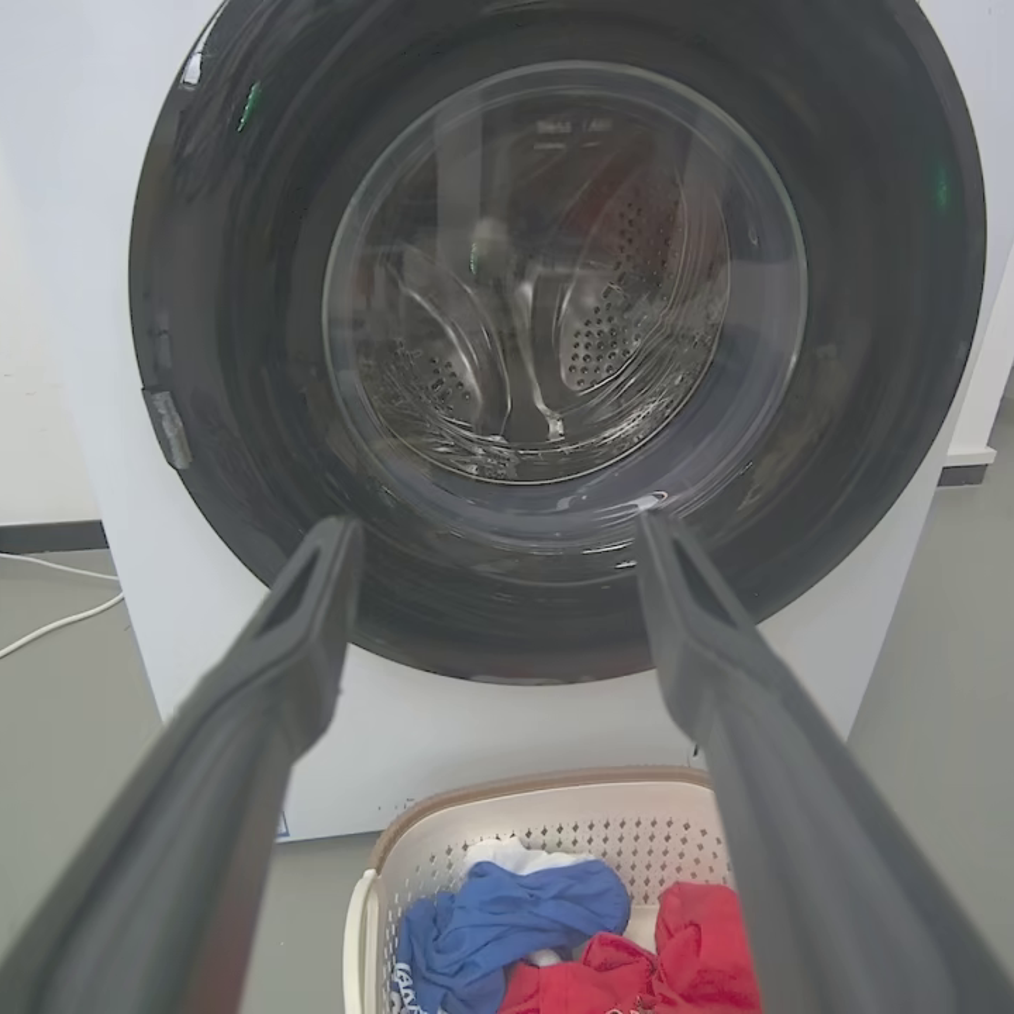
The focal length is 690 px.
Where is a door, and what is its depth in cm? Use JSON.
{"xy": [223, 280], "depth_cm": 36.7}
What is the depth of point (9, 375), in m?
0.933
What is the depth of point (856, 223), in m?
0.399
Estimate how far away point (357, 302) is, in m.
0.423
